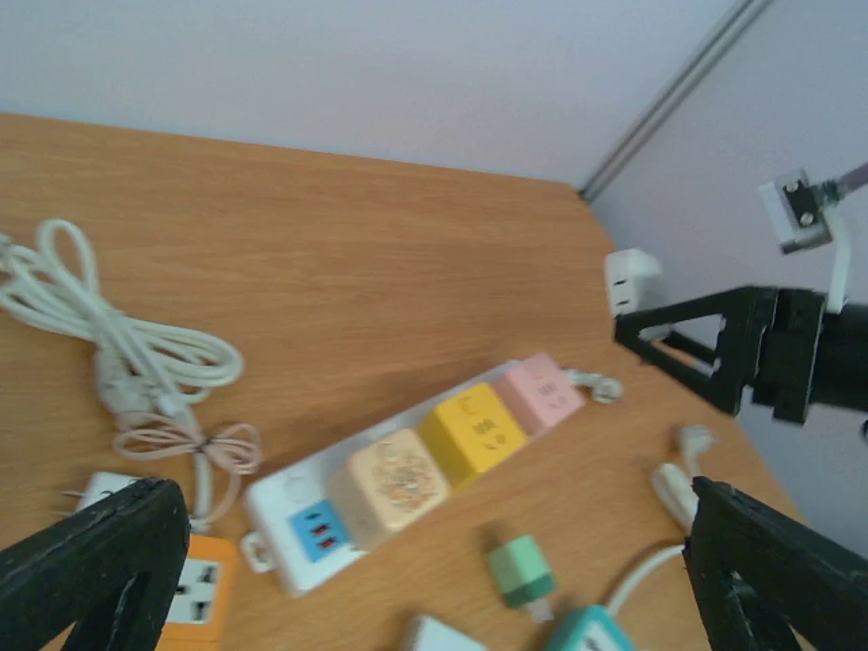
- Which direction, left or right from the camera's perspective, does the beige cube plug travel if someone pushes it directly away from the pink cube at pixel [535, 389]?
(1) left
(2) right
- (1)
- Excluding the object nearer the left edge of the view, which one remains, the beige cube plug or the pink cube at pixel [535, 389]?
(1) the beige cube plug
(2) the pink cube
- (2)
